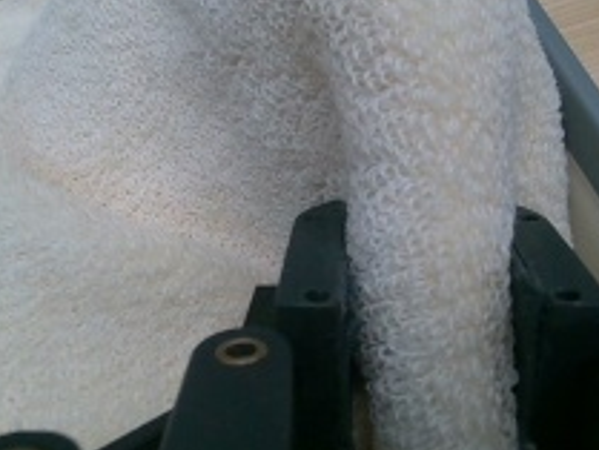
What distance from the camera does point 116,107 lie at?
13.8 centimetres

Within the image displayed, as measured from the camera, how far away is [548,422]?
77 millimetres

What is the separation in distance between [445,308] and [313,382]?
0.020 metres

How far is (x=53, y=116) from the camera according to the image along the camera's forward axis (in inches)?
5.84

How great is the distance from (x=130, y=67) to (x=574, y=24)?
0.167m

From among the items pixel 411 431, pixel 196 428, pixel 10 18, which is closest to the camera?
pixel 196 428

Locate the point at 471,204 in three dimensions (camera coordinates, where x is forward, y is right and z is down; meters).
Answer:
(0.084, 0.024, -0.003)

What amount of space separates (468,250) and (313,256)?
21 millimetres

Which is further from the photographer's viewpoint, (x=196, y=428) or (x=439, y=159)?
(x=439, y=159)

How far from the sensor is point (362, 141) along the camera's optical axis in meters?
0.088

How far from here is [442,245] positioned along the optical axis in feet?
0.273

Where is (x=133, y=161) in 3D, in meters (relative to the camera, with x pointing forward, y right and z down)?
(0.139, -0.036, -0.014)

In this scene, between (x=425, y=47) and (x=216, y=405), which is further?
(x=425, y=47)

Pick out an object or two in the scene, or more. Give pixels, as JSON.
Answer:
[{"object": "cloth", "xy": [176, 133]}]

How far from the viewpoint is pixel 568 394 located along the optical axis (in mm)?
75

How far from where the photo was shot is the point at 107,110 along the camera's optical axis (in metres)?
0.140

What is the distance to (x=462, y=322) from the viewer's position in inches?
3.22

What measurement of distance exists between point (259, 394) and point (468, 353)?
1.26 inches
